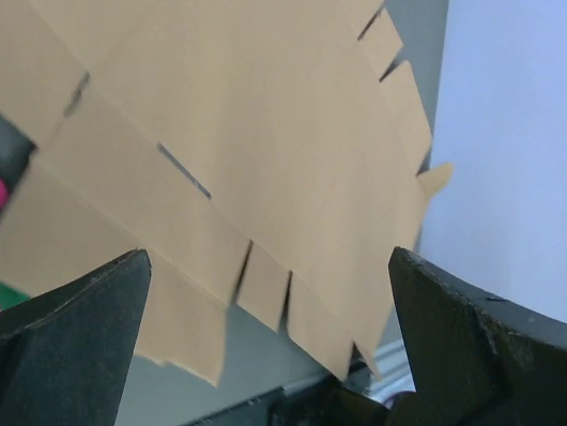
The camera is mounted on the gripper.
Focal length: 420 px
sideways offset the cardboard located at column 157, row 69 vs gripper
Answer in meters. Approximately 0.073 meters left.
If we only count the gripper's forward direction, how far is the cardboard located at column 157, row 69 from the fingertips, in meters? Around 0.161 meters forward.
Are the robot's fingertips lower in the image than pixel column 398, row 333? No.
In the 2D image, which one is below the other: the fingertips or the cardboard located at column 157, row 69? The fingertips appear below the cardboard located at column 157, row 69 in the 2D image.
